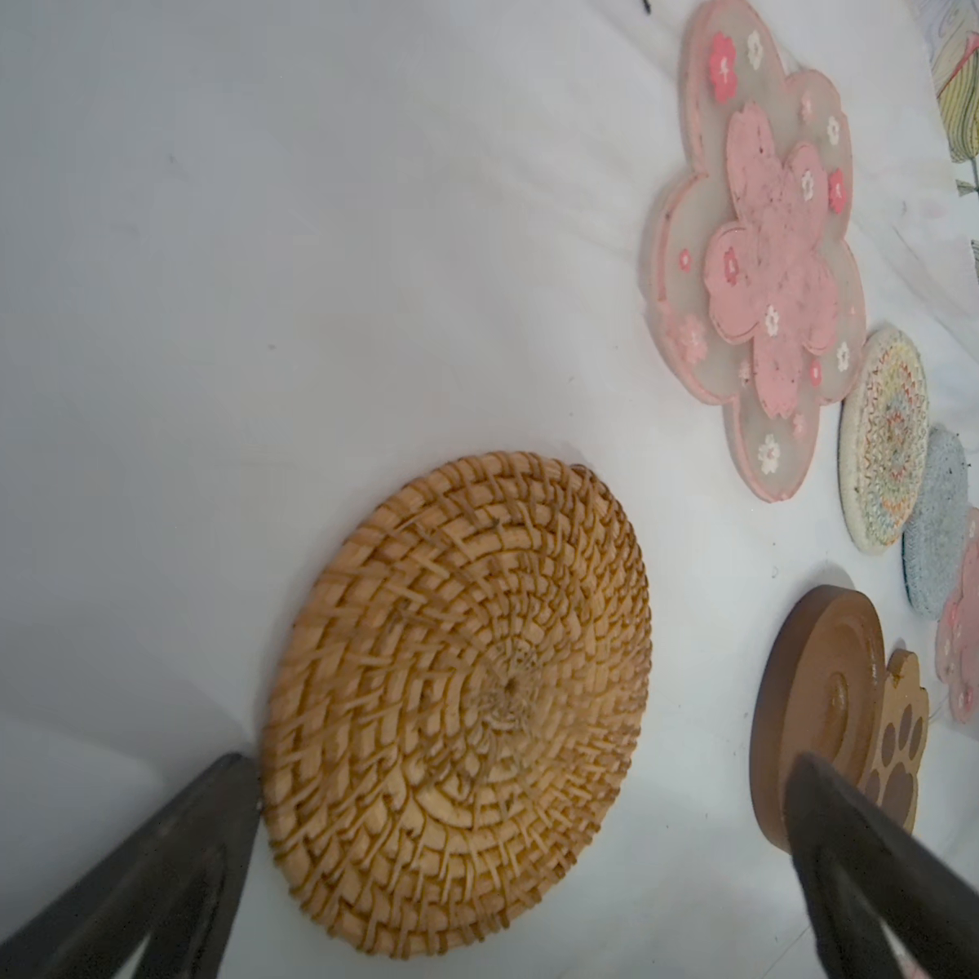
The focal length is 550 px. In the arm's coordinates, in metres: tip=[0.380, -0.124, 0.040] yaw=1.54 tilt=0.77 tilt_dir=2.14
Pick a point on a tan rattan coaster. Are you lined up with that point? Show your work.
Tan rattan coaster: pixel (459, 695)
Going straight down, the gripper lands at: (431, 727)
Error right in the picture ≈ 0.007 m
Error up in the picture ≈ 0.004 m
Picture right, in the arm's axes = (cos(yaw), sin(yaw)) = (cos(1.54), sin(1.54)) = (0.031, 1.000)
Picture up, in the arm's axes = (-sin(yaw), cos(yaw)) = (-1.000, 0.031)
Move = error right × picture right + error up × picture up = 0.007 × (0.031, 1.000) + 0.004 × (-1.000, 0.031) = (-0.004, 0.007) m
New position = tip + move = (0.380, -0.124) + (-0.004, 0.007) = (0.376, -0.117) m
Length of the move = √((-0.004)² + 0.007²) = 0.008 m
Lined up (within 0.02 m)? 0.008 < 0.02, so yes
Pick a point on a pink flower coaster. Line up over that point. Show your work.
Pink flower coaster: pixel (753, 276)
Going straight down, the gripper lands at: (431, 727)
Error right in the picture ≈ 0.129 m
Error up in the picture ≈ 0.109 m
Picture right, in the arm's axes = (cos(yaw), sin(yaw)) = (cos(1.54), sin(1.54)) = (0.031, 1.000)
Picture up, in the arm's axes = (-sin(yaw), cos(yaw)) = (-1.000, 0.031)
Move = error right × picture right + error up × picture up = 0.129 × (0.031, 1.000) + 0.109 × (-1.000, 0.031) = (-0.105, 0.132) m
New position = tip + move = (0.380, -0.124) + (-0.105, 0.132) = (0.275, 0.008) m
Length of the move = √((-0.105)² + 0.132²) = 0.169 m
Lined up before the move (within 0.02 m)? 0.169 ≥ 0.02, so no
